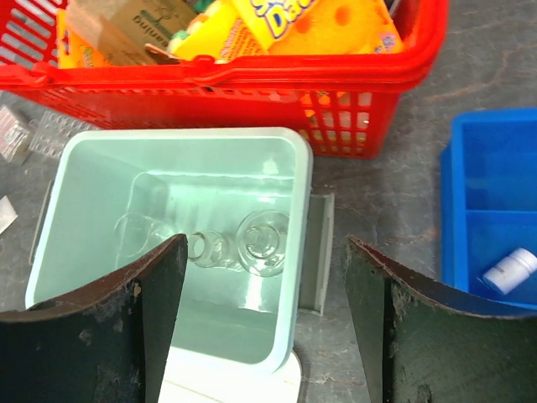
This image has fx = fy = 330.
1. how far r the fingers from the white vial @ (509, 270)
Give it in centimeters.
29.4 cm
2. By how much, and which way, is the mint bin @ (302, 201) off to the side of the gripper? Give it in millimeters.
right by 33 mm
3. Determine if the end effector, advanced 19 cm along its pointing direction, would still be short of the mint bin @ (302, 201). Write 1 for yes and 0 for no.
0
